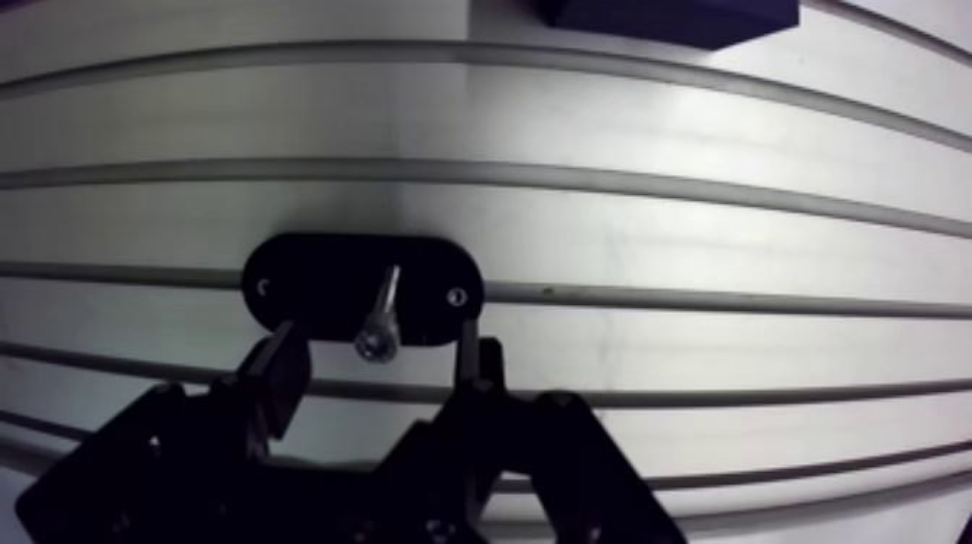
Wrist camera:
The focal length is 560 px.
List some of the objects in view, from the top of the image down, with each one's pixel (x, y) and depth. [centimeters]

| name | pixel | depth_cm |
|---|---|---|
| black oval plate | [329, 284] | 22.2 |
| metal bolt | [379, 339] | 18.4 |

